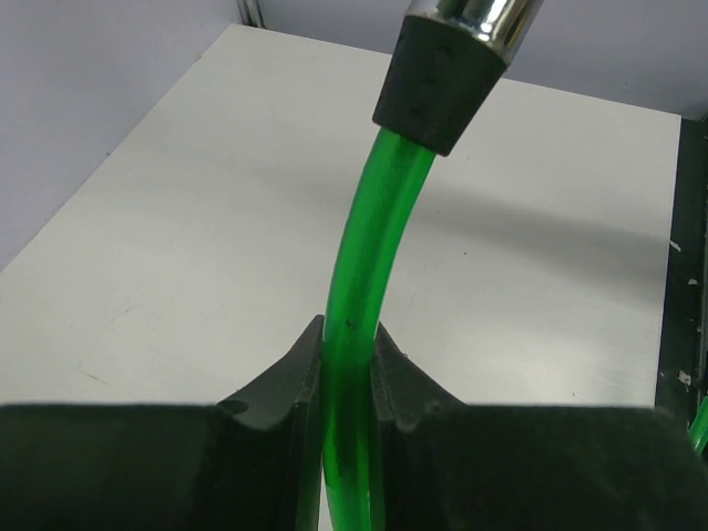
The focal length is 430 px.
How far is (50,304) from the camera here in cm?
47.7

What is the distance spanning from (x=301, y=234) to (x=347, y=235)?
1.371ft

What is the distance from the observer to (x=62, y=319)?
0.47 metres

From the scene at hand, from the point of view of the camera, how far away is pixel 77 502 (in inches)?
1.18

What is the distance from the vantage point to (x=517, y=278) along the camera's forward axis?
0.46m

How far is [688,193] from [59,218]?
77.4 cm

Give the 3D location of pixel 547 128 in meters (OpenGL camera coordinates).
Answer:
(0.256, 0.182, -0.565)

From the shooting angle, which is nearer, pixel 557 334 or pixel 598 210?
pixel 557 334

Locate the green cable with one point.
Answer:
[365,221]

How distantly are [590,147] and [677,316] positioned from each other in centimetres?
23.3

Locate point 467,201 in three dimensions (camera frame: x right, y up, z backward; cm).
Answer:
(13.5, 7.7, -51.3)

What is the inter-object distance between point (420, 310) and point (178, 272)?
0.896 ft

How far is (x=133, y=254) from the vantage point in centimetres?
50.4

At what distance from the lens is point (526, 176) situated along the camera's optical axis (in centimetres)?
52.6

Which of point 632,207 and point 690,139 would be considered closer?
point 632,207

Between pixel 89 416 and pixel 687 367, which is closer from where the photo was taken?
pixel 89 416

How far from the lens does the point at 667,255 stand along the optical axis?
0.46m

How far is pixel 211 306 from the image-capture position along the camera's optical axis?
0.46 m
